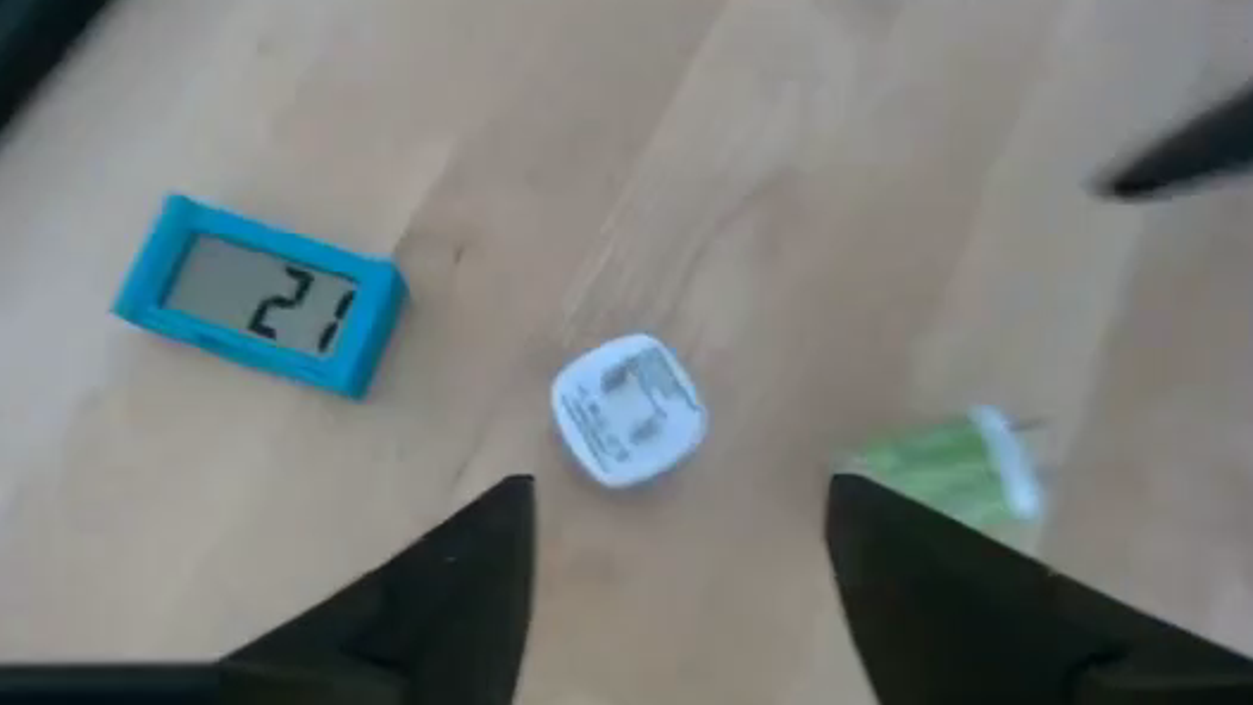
A list of the two items meant to run from left to right was accidentally written right to left. Which item heads that mistaken list, the white plug near [630, 413] or the green plug near [944, 465]?
=> the green plug
Turn the picture a quarter turn clockwise: would the green plug near [944, 465] be below or above the white plug near [630, 413]?
=> below
